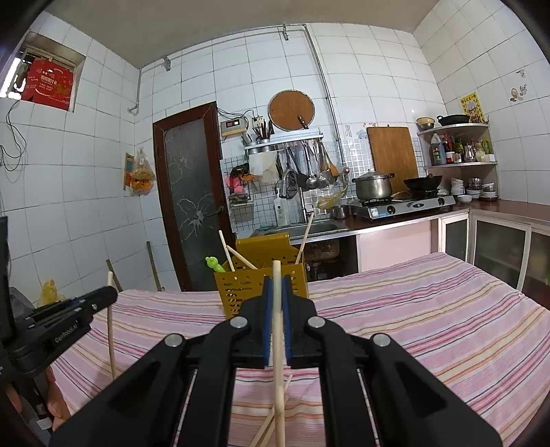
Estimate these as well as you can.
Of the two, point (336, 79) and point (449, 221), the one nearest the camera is point (449, 221).
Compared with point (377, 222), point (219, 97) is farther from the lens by 0.44 m.
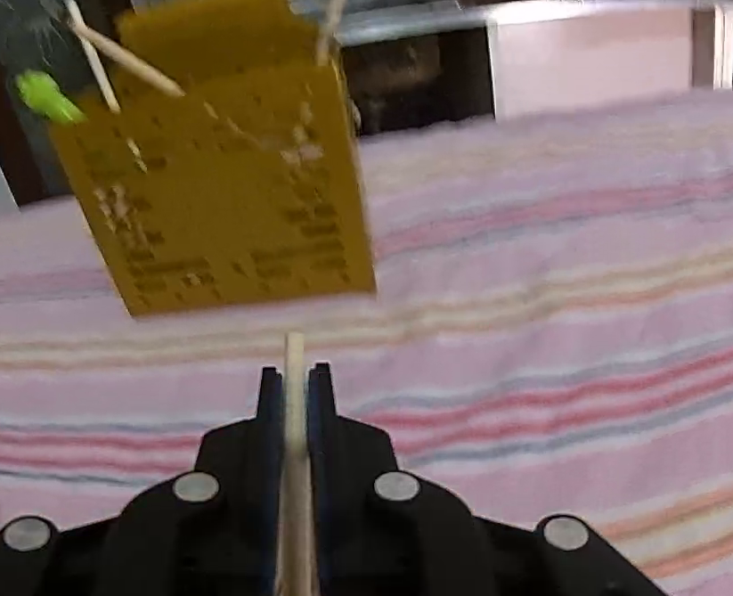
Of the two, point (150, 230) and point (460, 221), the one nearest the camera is point (150, 230).
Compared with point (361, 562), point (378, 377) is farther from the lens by 0.18 m.
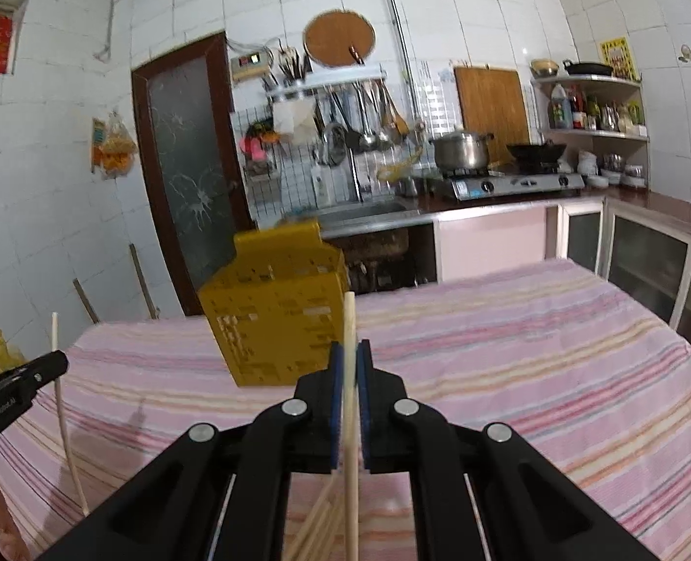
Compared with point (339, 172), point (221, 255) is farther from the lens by 0.23 m.
